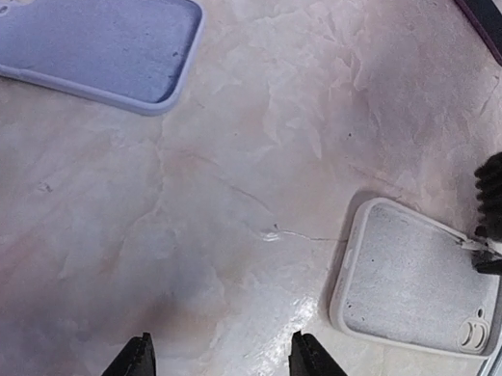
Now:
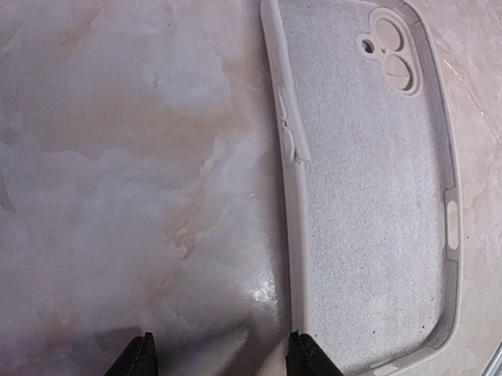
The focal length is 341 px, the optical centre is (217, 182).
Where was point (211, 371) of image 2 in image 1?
out of view
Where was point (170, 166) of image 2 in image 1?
[190, 345]
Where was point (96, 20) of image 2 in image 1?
[123, 250]
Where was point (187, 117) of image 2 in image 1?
[197, 314]
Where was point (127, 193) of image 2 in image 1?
[166, 364]
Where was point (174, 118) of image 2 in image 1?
[189, 315]
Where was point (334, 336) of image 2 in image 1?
out of view
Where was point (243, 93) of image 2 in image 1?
[233, 290]
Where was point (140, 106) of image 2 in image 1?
[165, 311]
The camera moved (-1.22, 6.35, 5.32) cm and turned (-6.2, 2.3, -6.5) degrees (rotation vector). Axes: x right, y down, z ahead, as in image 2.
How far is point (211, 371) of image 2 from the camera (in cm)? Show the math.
Same point in image 1: out of view, so can't triangulate
Estimated depth ≈ 10.0 cm
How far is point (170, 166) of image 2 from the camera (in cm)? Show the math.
Same point in image 1: (190, 345)
Lens distortion: too large to triangulate
Estimated depth ≈ 10.2 cm
